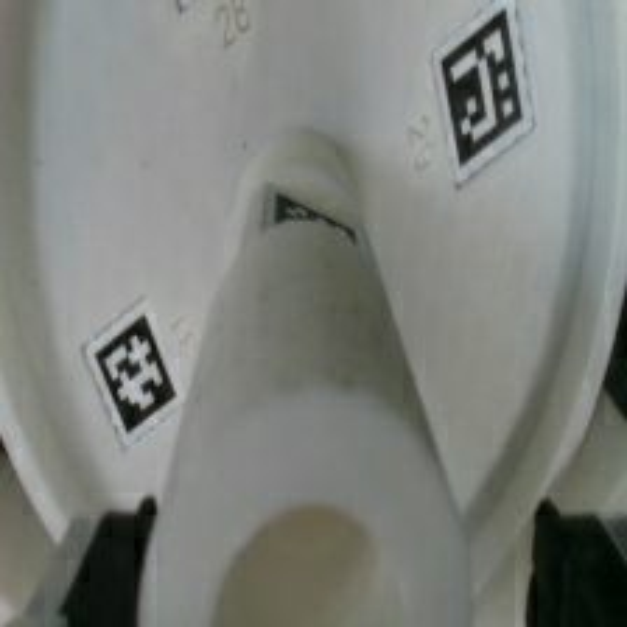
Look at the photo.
How far does point (x=575, y=197) lie from the point of view of this shot?
Answer: 14.4 centimeters
What's the depth of point (x=270, y=228) in this frame?
Answer: 8.8 centimeters
Compute the depth of point (x=561, y=62) in camera coordinates.
Answer: 13.4 centimeters
quick q: point (x=499, y=524) farther from cam than point (x=594, y=536)? True or false?
Answer: True
In terms of distance from the camera, does point (x=421, y=82) exceed point (x=446, y=552)? True or false?
Answer: True
